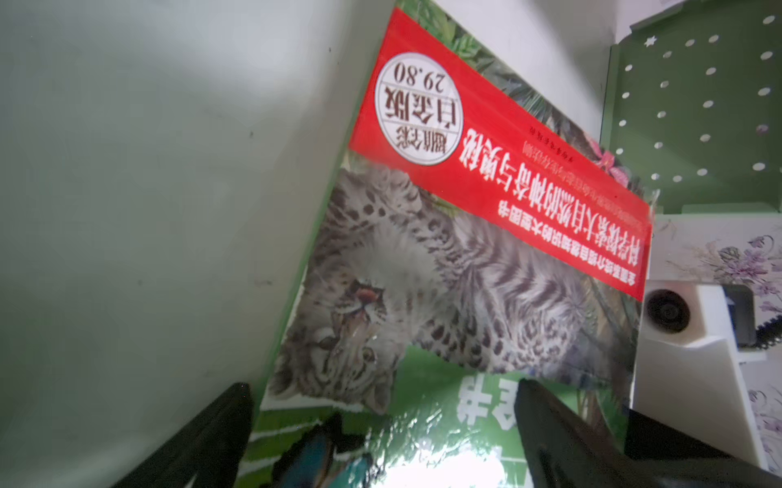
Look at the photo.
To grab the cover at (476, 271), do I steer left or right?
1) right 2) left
1) right
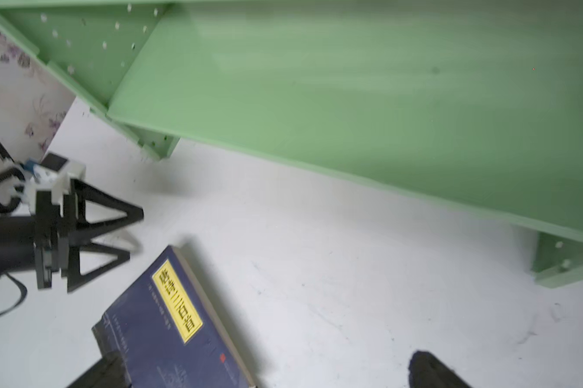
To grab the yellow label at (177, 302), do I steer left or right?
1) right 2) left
2) left
